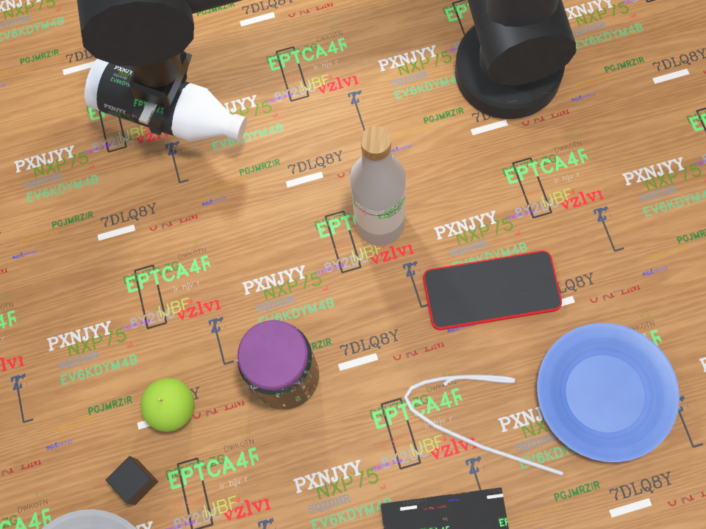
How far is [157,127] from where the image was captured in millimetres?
1056

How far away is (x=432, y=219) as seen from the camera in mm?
1129

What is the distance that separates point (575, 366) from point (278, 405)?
0.34 m

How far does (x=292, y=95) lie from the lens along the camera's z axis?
1190mm

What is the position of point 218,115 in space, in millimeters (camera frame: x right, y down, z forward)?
(-155, -171, 1069)

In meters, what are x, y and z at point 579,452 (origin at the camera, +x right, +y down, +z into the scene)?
(0.247, 0.206, 1.017)

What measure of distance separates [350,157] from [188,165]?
203 millimetres

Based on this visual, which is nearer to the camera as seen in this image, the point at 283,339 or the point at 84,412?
the point at 283,339

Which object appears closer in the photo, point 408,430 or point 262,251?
point 408,430

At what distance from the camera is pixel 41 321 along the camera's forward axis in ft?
3.65

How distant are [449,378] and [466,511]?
0.15 meters

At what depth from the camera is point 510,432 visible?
1045 millimetres

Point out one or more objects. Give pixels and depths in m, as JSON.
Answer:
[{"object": "block", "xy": [132, 480], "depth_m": 1.013}]

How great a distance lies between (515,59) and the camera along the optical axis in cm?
104.1

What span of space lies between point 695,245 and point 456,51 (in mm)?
384

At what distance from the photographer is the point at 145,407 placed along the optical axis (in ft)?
3.36

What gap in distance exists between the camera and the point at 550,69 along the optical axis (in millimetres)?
1081

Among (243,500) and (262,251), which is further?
(262,251)
